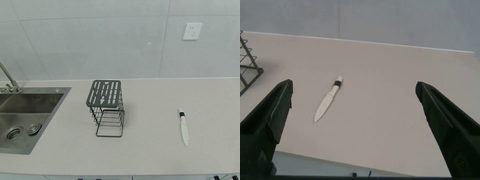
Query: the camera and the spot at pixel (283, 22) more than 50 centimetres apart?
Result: yes
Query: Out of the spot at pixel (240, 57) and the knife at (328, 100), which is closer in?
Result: the knife at (328, 100)
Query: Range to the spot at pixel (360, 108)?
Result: 52.8 centimetres
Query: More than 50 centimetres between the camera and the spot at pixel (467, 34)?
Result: yes
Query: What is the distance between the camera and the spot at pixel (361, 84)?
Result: 60.7 centimetres
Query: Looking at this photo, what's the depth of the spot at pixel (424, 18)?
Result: 73.3 centimetres
